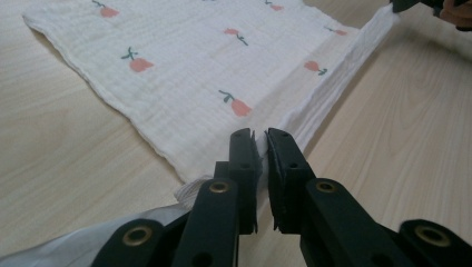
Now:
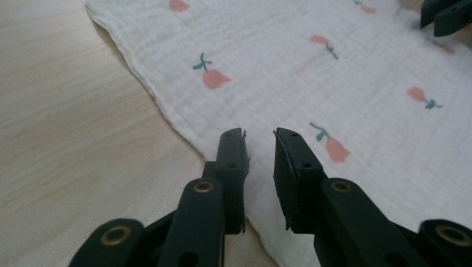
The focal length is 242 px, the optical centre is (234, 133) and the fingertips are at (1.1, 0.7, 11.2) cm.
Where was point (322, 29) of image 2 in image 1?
[235, 24]
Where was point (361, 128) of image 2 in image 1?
[262, 93]
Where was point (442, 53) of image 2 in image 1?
[335, 36]
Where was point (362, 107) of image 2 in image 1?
[264, 78]
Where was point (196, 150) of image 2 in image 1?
[124, 116]
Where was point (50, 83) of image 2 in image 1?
out of view
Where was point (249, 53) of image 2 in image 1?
[171, 45]
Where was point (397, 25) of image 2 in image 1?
[300, 18]
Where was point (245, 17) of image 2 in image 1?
[168, 18]
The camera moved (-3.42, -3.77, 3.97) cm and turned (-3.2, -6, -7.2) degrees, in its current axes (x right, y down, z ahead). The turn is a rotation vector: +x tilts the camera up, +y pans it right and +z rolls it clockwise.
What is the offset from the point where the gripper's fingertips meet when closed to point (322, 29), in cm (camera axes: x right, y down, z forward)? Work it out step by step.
Match in image 1: (235, 24)
Lens distortion: small
Without the rotation = (235, 24) rotated by (3.2, 6, 7.2) degrees = (276, 9)
Parallax in x = 276 - 322 = -46 px
Pixels from centre = 276 - 234 = 42 px
Depth = (focal length * move right - pixels from centre * move ahead) / parallax = (242 * (-3.42) - 42 * 3.97) / (-46) = (-827.64 - 166.74) / (-46) = -994.38 / (-46) = 21.6 cm
Right of the camera = (x - centre x) * depth / focal length = (322 - 234) * 21.6 / 242 = 7.9 cm
Down from the camera = (y - centre y) * depth / focal length = (29 - 133) * 21.6 / 242 = -9.3 cm
Offset = (right, down, depth) - fingertips = (7.9, -9.3, 21.6) - (1.1, 0.7, 11.2) = (6.8, -10.0, 10.4) cm
Between the fingers? no
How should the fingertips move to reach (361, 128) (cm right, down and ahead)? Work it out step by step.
Match in image 1: (262, 93)
Lens distortion: small
Without the rotation = (262, 93) rotated by (3.2, 6, 7.2) degrees = (294, 84)
Parallax in x = 294 - 361 = -67 px
Pixels from centre = 294 - 234 = 60 px
Depth = (focal length * move right - pixels from centre * move ahead) / parallax = (242 * (-3.42) - 60 * 3.97) / (-67) = (-827.64 - 238.2) / (-67) = -1065.84 / (-67) = 15.9 cm
Right of the camera = (x - centre x) * depth / focal length = (361 - 234) * 15.9 / 242 = 8.3 cm
Down from the camera = (y - centre y) * depth / focal length = (128 - 133) * 15.9 / 242 = -0.3 cm
Offset = (right, down, depth) - fingertips = (8.3, -0.3, 15.9) - (1.1, 0.7, 11.2) = (7.2, -1.0, 4.7) cm
Between the fingers? no
